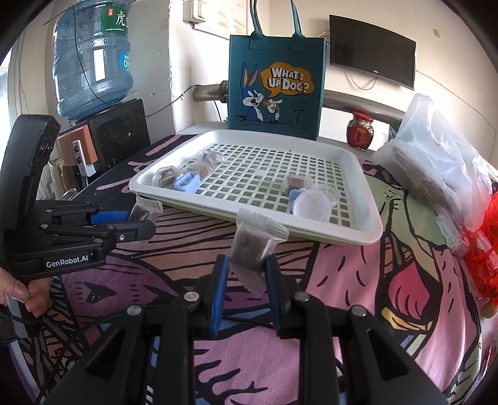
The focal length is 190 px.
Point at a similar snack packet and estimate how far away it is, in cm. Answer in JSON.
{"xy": [255, 240], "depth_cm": 12.3}
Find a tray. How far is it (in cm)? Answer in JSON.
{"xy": [369, 227], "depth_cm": 16.6}
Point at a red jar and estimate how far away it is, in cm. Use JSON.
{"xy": [361, 131], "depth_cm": 42.5}
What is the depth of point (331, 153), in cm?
33.7
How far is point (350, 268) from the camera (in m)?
0.164
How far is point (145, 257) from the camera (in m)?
0.175
